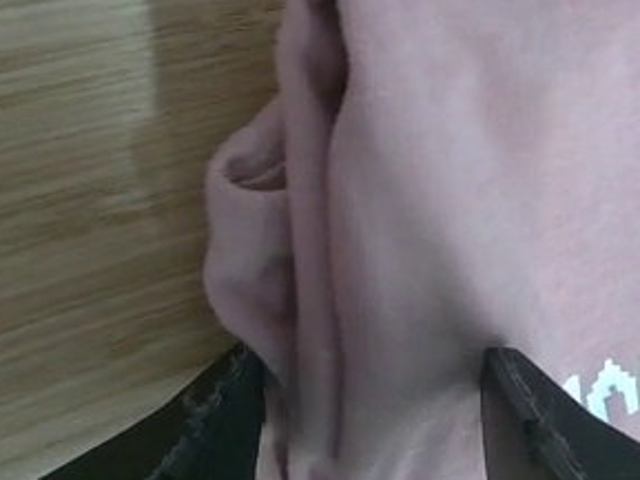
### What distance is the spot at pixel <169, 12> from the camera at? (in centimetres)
12.7

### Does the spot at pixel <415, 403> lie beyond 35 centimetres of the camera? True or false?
False.

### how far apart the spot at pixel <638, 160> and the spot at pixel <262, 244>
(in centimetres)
6.8

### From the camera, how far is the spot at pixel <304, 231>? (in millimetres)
126

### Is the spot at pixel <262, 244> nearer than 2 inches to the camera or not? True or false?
False.

